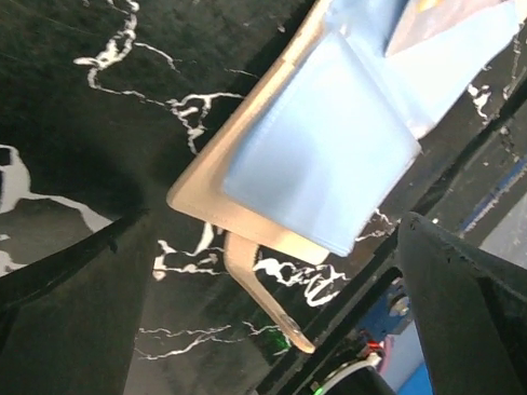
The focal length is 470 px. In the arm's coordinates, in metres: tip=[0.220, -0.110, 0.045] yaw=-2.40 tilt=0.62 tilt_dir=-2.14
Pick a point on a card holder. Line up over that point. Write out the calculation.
Card holder: pixel (326, 151)
Going straight down, the gripper lands at: (255, 198)
Error right in the image ≈ 0.032 m
Error up in the image ≈ 0.004 m
Image right, in the arm's axes = (cos(yaw), sin(yaw)) = (cos(-2.40), sin(-2.40)) = (-0.737, -0.675)
Image up, in the arm's axes = (-sin(yaw), cos(yaw)) = (0.675, -0.737)
Move = error right * image right + error up * image up = 0.032 * (-0.737, -0.675) + 0.004 * (0.675, -0.737) = (-0.021, -0.025) m
Target = tip + move = (0.220, -0.110) + (-0.021, -0.025) = (0.199, -0.135) m
Distance to move = sqrt((-0.021)^2 + (-0.025)^2) = 0.033 m
Lined up to begin with (within 0.02 m)? 0.033 >= 0.02, so no
